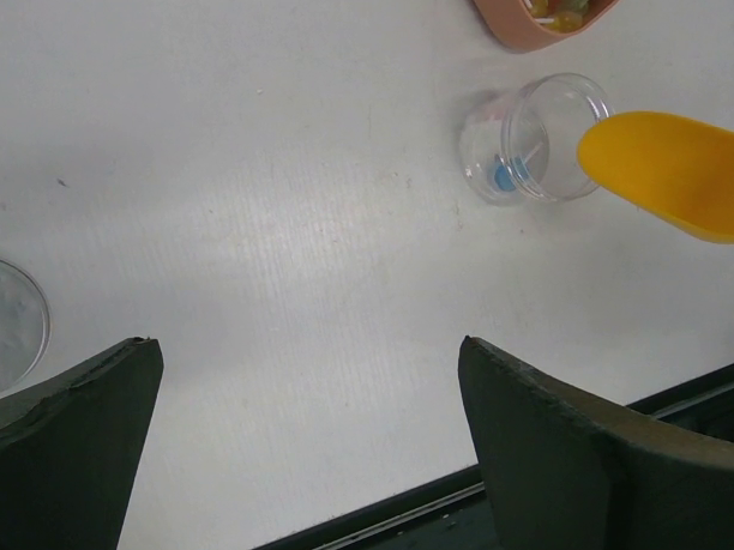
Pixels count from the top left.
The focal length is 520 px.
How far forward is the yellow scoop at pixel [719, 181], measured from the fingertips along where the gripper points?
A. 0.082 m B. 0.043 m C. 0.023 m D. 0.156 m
D
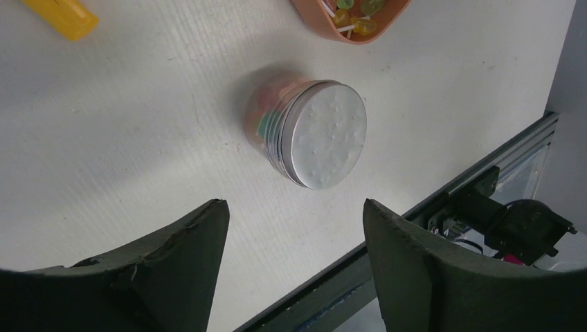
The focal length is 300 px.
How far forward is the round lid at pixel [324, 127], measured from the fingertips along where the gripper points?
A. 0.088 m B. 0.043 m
A
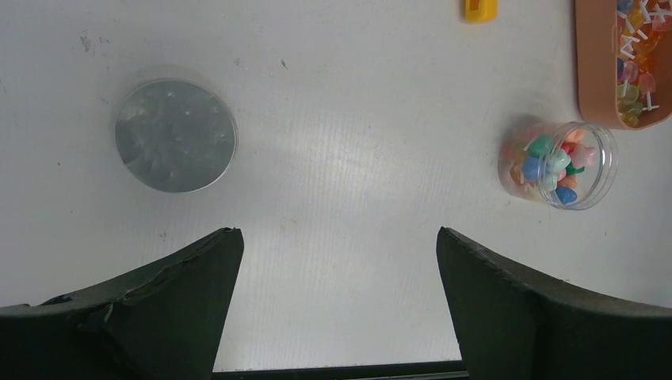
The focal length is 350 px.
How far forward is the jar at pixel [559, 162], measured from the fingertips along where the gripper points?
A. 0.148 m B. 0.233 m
A
